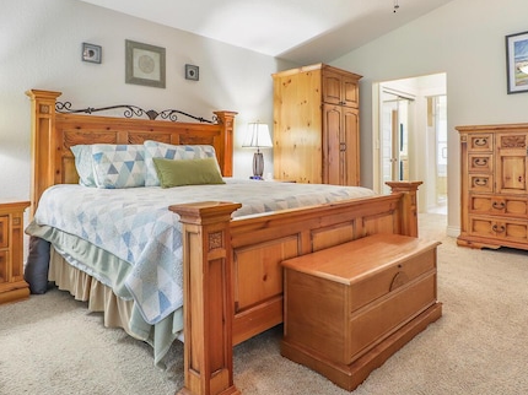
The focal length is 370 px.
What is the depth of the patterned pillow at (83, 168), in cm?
299.2
